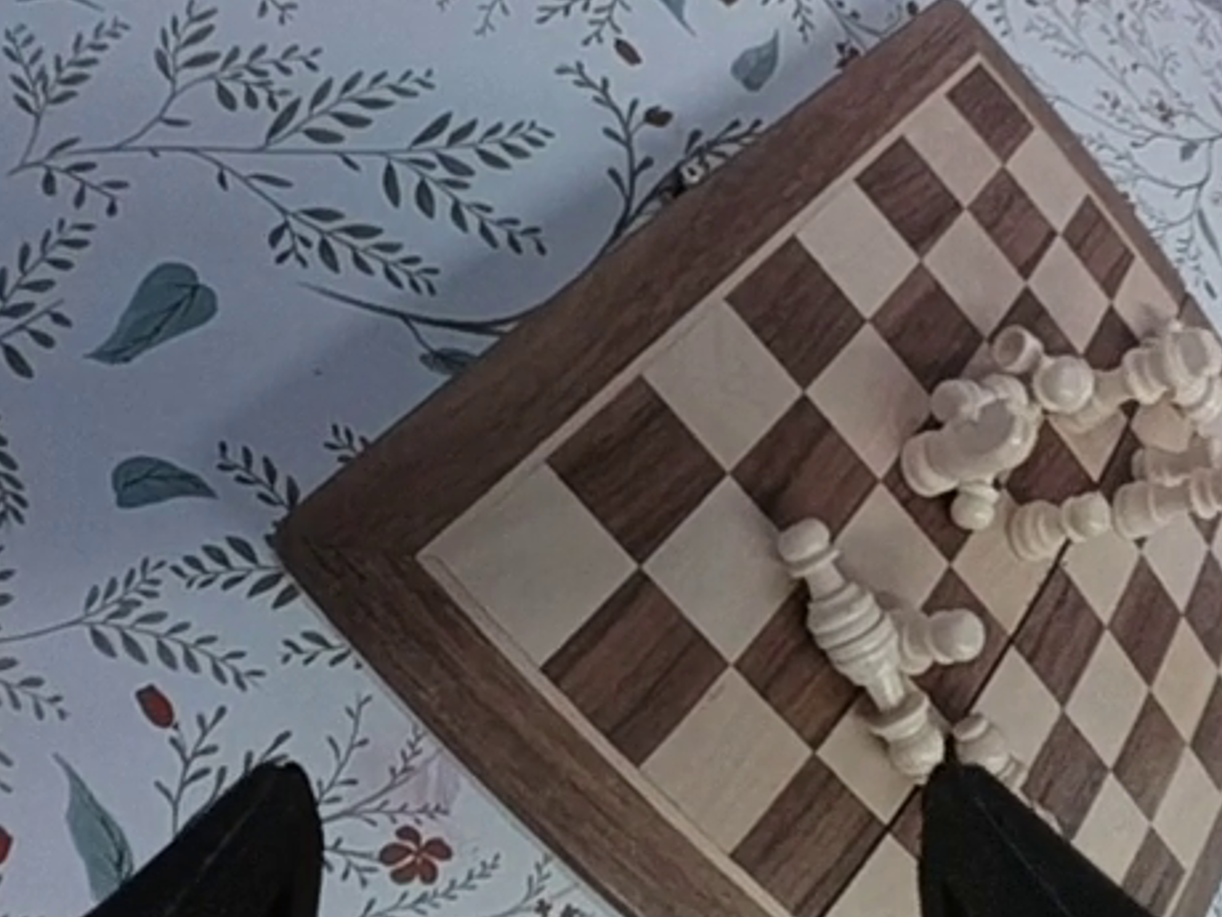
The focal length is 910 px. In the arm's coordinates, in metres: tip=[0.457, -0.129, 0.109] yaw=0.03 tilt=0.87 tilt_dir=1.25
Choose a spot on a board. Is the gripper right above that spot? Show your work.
Board: at (551, 564)
Spot straight below the gripper: (475, 761)
Error right in the image ~ 0.015 m
Error up in the image ~ 0.041 m
Image right, in the arm's axes = (cos(yaw), sin(yaw)) = (cos(0.03), sin(0.03)) = (1.000, 0.030)
Image up, in the arm's axes = (-sin(yaw), cos(yaw)) = (-0.030, 1.000)
Move = error right * image right + error up * image up = 0.015 * (1.000, 0.030) + 0.041 * (-0.030, 1.000) = (0.014, 0.041) m
Target = tip + move = (0.457, -0.129) + (0.014, 0.041) = (0.471, -0.088) m
Length of the move = sqrt(0.014**2 + 0.041**2) = 0.043 m
Lined up (within 0.02 m)? 0.043 >= 0.02, so no
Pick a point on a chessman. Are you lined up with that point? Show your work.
Chessman: at (880, 644)
Spot straight below the gripper: (475, 761)
Error right in the image ~ 0.085 m
Error up in the image ~ 0.022 m
Image right, in the arm's axes = (cos(yaw), sin(yaw)) = (cos(0.03), sin(0.03)) = (1.000, 0.030)
Image up, in the arm's axes = (-sin(yaw), cos(yaw)) = (-0.030, 1.000)
Move = error right * image right + error up * image up = 0.085 * (1.000, 0.030) + 0.022 * (-0.030, 1.000) = (0.084, 0.025) m
Target = tip + move = (0.457, -0.129) + (0.084, 0.025) = (0.541, -0.104) m
Length of the move = sqrt(0.084**2 + 0.025**2) = 0.088 m
Lined up (within 0.02 m)? 0.088 >= 0.02, so no
